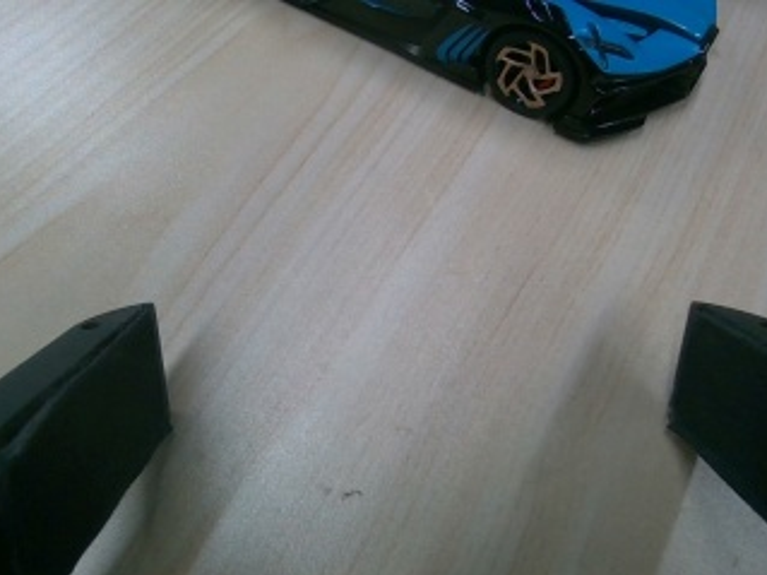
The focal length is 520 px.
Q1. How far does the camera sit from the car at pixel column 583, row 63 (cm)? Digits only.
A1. 11.3

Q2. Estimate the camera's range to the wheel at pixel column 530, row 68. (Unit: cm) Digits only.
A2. 12.2

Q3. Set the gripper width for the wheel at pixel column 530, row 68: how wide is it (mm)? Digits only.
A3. 22

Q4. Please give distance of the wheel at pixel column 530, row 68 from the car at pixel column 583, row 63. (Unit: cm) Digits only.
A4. 1.2

